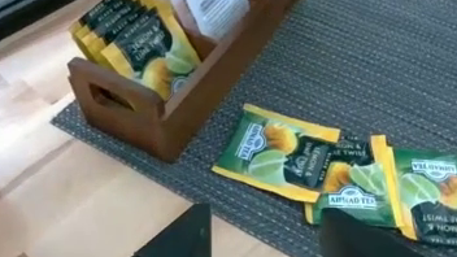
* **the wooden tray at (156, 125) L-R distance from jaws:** left: 6.0 cm
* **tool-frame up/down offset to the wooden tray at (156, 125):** down: 2.2 cm
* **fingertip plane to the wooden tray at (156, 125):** 16.4 cm
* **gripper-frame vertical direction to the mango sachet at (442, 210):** down
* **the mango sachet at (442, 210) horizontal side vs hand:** right
